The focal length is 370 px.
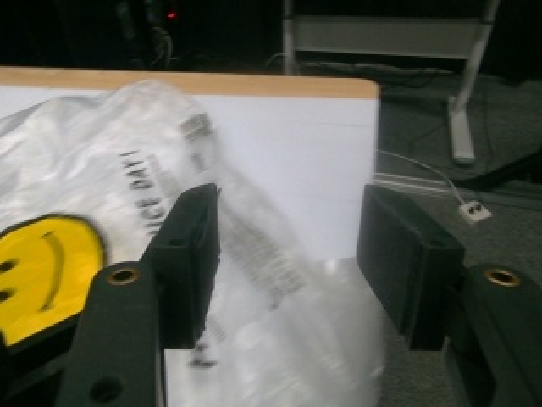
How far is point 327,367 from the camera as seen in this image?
185 millimetres

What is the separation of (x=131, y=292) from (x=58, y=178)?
274 mm

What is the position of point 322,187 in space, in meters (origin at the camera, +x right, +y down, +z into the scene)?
(0.039, -0.012, 0.285)

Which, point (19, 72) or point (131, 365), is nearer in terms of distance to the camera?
point (131, 365)

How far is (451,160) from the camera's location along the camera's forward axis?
1.400 m

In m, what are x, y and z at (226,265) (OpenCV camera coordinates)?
(-0.026, 0.035, 0.209)

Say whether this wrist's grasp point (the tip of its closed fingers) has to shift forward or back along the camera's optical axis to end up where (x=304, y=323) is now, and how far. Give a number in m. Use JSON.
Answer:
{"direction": "forward", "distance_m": 0.085}

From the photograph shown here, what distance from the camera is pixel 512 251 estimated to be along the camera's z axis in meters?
1.068

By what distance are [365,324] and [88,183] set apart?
226 millimetres

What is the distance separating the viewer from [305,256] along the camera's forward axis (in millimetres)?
236

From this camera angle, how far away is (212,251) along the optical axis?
0.091 metres

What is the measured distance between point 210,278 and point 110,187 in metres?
0.222

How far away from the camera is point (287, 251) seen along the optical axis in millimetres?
239

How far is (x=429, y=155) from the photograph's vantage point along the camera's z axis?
4.719ft

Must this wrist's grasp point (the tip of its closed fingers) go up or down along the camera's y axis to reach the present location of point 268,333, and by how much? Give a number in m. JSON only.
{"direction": "down", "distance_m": 0.057}

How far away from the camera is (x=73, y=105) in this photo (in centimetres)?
37.1

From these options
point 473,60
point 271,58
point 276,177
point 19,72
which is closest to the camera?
point 276,177

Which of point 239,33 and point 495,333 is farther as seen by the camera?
point 239,33

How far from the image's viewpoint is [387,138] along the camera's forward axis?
5.047 feet

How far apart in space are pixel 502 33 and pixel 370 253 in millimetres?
2033

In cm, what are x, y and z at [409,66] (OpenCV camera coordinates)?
(69.0, -68.3, 185.6)

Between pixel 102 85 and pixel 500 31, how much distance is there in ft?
6.012

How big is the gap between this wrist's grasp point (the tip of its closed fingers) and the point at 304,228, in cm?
14.4

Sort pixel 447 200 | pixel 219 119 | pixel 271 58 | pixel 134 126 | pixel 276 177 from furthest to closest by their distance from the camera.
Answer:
pixel 271 58
pixel 447 200
pixel 219 119
pixel 134 126
pixel 276 177

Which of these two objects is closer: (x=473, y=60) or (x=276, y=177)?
(x=276, y=177)

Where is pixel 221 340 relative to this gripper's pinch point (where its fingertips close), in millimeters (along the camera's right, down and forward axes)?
(-29, 59, 62)

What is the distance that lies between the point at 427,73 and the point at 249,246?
6.604ft
